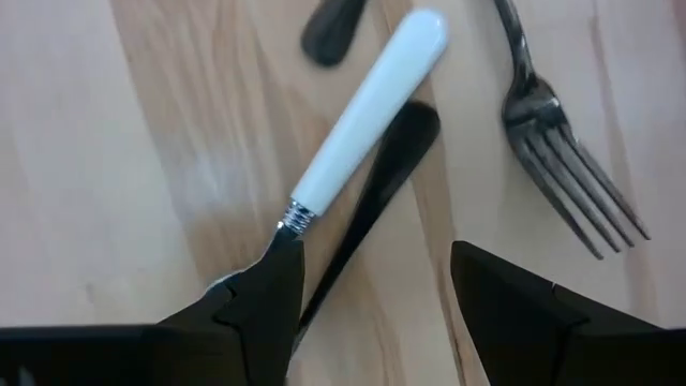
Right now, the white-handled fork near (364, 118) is 5 centimeters from the gripper tips.
